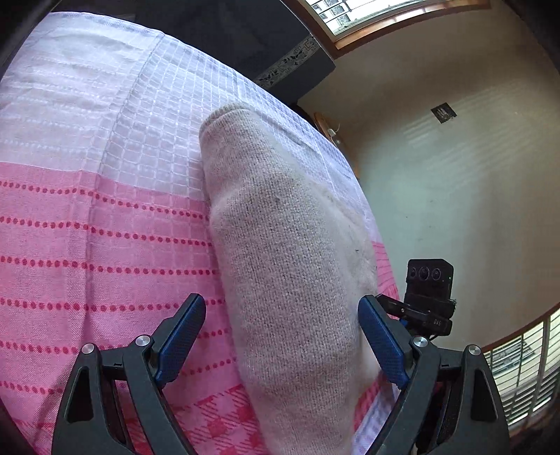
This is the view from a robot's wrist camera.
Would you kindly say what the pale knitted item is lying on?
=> It is lying on a patterned cloth with pink and white areas.
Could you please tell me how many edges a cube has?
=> A cube has twelve edges.
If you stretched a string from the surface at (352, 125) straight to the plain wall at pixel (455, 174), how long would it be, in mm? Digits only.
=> 971
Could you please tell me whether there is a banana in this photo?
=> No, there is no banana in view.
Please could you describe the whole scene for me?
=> A wide-angle view looks down at a light-coloured, soft knitted item laid out on a patterned surface. Black gripper fingers with blue pads reach in from the bottom, and a plain wall and windows with slatted coverings are visible in the background.
